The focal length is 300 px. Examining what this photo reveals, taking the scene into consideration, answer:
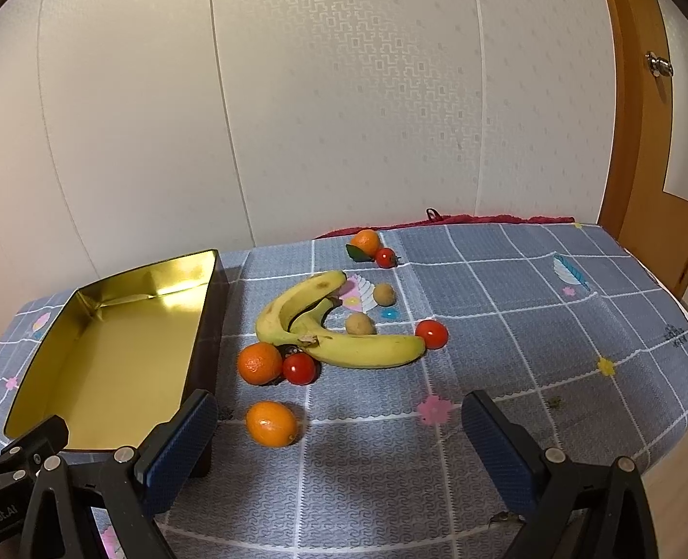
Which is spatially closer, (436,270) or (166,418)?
(166,418)

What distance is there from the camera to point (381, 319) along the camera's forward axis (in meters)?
0.314

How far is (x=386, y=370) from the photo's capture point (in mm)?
258

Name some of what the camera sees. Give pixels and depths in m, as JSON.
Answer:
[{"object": "worktop", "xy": [515, 313], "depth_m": 0.301}]

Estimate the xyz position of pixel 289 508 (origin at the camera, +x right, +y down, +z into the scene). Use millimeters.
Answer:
(-38, 158, 159)

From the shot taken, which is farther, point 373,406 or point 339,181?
point 339,181

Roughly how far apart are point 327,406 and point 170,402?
15.6cm

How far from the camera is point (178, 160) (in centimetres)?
40.4

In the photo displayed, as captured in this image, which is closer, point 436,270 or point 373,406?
point 373,406

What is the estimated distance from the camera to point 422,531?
139mm

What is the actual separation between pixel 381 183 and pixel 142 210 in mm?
425

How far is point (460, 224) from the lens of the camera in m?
0.478

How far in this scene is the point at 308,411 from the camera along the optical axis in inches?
9.00

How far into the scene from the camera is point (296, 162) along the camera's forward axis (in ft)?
1.421

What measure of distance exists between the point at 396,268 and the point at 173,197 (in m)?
0.385

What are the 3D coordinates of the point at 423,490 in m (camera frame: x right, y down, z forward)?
(0.057, 0.146, 0.165)

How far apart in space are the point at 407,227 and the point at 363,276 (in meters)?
0.141

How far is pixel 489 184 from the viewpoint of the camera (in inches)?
18.47
